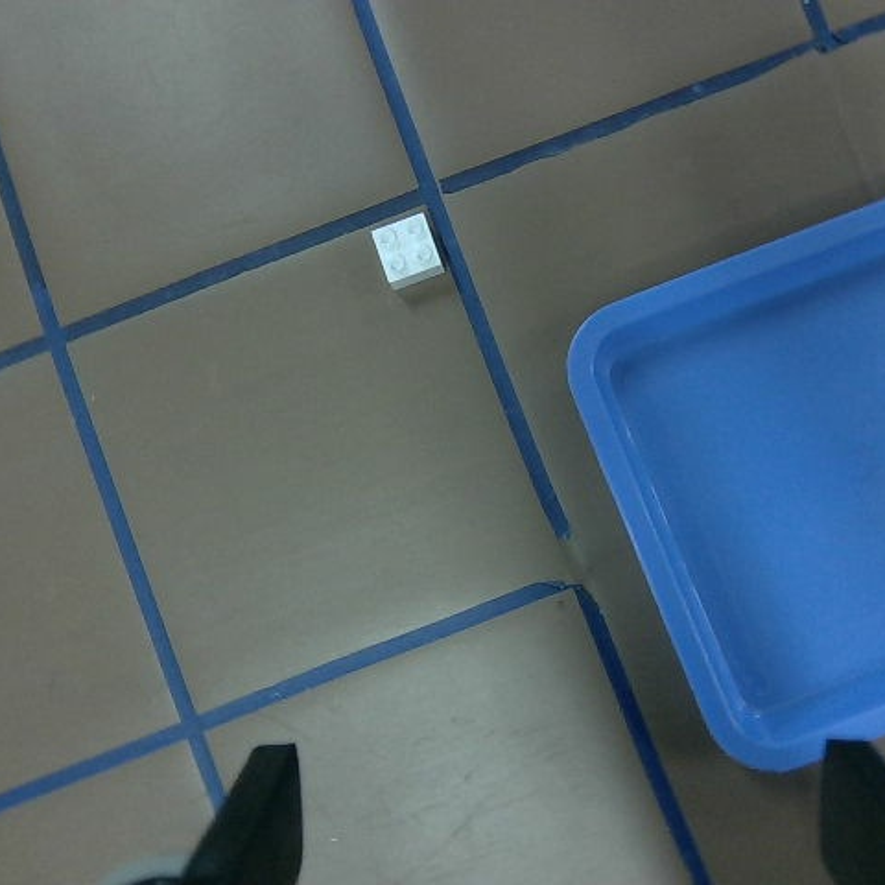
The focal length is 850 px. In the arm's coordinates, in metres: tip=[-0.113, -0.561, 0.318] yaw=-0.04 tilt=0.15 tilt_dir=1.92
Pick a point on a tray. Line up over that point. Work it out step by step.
Tray: pixel (832, 415)
Spot straight below the gripper: (555, 567)
Error right in the image ≈ 0.154 m
Error up in the image ≈ 0.084 m
Image right, in the arm's axes = (cos(yaw), sin(yaw)) = (cos(-0.04), sin(-0.04)) = (0.999, -0.040)
Image up, in the arm's axes = (-sin(yaw), cos(yaw)) = (0.040, 0.999)
Move = error right * image right + error up * image up = 0.154 * (0.999, -0.040) + 0.084 * (0.040, 0.999) = (0.157, 0.078) m
New position = tip + move = (-0.113, -0.561) + (0.157, 0.078) = (0.044, -0.483) m
Length of the move = sqrt(0.157^2 + 0.078^2) = 0.175 m
Lined up before moving (within 0.02 m)? 0.175 >= 0.02, so no
